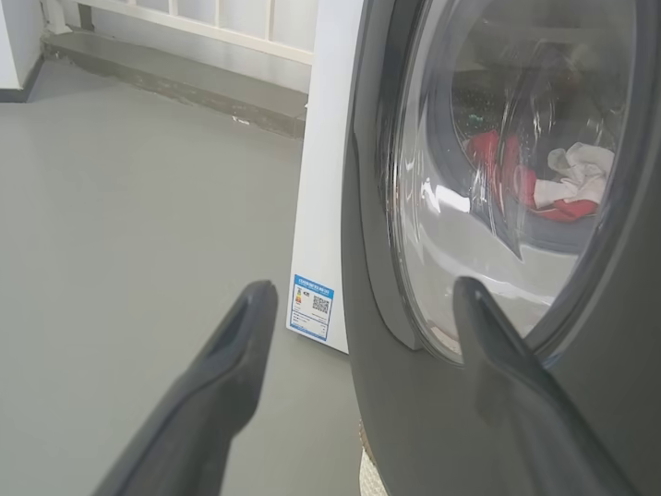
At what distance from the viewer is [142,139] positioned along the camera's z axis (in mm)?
1270

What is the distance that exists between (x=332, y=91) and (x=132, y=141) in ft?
3.121

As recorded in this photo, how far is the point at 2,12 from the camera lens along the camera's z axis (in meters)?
1.282

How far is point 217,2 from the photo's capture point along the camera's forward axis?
50.77 inches

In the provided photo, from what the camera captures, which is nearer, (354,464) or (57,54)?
(354,464)

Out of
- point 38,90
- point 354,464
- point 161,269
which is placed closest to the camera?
point 354,464

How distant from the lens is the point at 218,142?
1304 millimetres

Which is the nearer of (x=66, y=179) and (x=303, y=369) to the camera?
(x=303, y=369)

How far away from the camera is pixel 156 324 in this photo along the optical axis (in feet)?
2.471

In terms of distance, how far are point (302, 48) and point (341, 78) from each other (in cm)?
89.0

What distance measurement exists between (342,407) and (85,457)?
330mm

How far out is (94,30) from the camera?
1.605 meters

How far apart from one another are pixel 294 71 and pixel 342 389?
3.415 feet

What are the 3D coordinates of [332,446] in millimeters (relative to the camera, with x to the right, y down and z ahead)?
(4, 266, 625)

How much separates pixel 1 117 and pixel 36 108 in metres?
0.106

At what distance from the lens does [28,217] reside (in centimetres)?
94.5

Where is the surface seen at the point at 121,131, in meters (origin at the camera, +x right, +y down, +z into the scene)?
(-0.597, -0.333, 1.308)

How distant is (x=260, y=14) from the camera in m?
1.268

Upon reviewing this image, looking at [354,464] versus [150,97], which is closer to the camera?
[354,464]

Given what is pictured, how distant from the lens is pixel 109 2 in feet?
4.743

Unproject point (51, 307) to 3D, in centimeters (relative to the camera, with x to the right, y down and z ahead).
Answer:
(-44.8, 9.4, 75.7)

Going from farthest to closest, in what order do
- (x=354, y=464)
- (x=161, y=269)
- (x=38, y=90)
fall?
(x=38, y=90), (x=161, y=269), (x=354, y=464)

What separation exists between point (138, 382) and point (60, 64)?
5.233 ft
